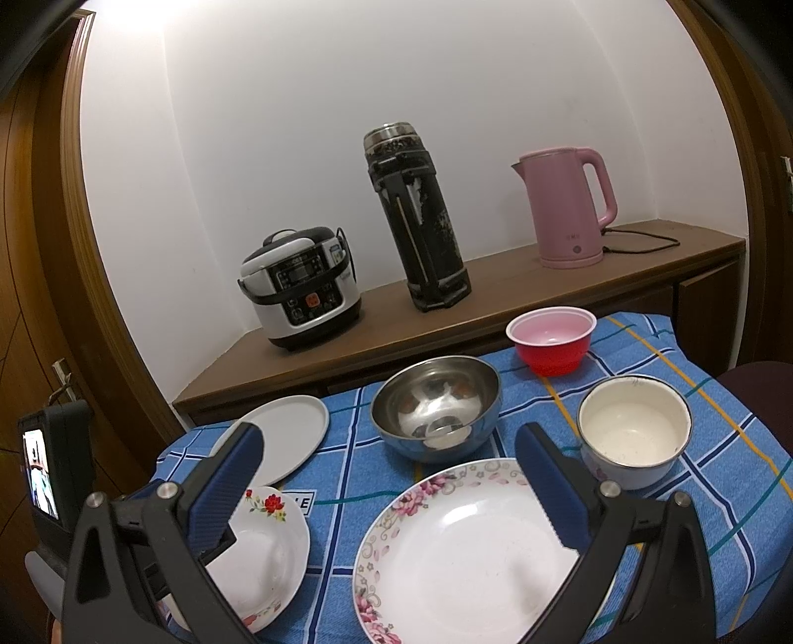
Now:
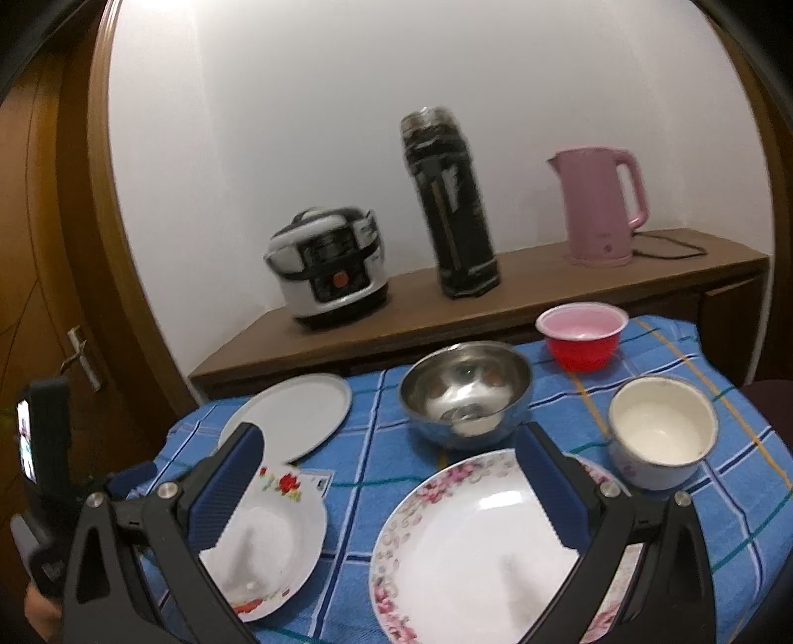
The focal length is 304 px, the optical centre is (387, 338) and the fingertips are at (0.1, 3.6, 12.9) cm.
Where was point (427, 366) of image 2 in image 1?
[398, 383]
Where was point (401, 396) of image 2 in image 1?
[373, 414]
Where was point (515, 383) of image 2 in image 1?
[484, 394]
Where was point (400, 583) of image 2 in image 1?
[382, 593]
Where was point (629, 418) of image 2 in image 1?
[601, 419]
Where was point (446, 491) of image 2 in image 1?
[421, 504]
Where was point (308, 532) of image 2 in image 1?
[294, 549]
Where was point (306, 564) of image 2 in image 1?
[294, 580]
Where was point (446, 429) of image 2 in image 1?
[418, 444]
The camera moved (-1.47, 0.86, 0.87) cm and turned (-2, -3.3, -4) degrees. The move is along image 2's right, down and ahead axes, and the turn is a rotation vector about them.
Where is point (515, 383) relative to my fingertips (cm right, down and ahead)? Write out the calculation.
Match in image 1: (484, 394)
Lens distortion: too large to triangulate
Estimated depth ~ 27.0 cm
Right of the camera ~ 12.2 cm
Down from the camera ~ 4.2 cm
From the fingertips = (right, down, depth) - fingertips = (12.2, 4.2, 27.0) - (0.1, 3.6, 12.9) = (12.1, 0.6, 14.1) cm
Between the fingers? no
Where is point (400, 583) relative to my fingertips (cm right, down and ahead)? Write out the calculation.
Match in image 1: (382, 593)
Lens distortion: too large to triangulate
Estimated depth ~ 15.0 cm
Right of the camera ~ 0.8 cm
Down from the camera ~ 15.9 cm
From the fingertips = (right, down, depth) - fingertips = (0.8, 15.9, 15.0) - (0.1, 3.6, 12.9) = (0.7, 12.3, 2.1) cm
Between the fingers? no
